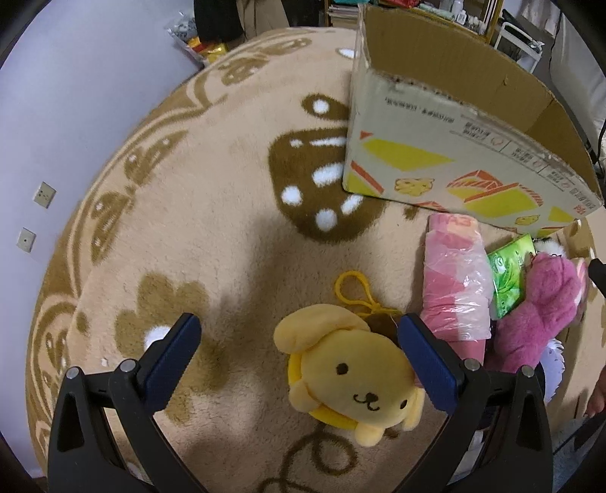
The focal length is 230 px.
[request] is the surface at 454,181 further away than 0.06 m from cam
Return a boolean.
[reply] true
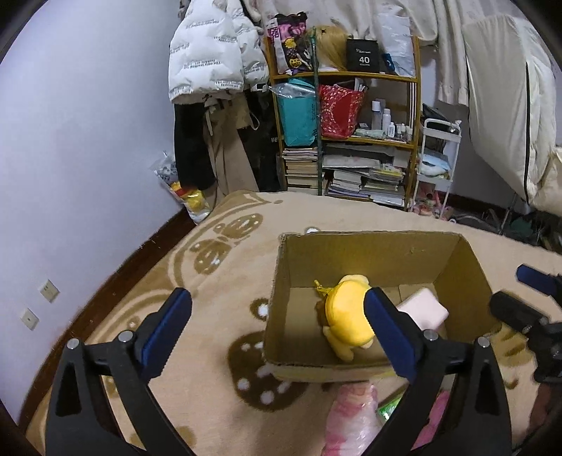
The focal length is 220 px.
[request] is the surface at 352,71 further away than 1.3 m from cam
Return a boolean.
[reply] false
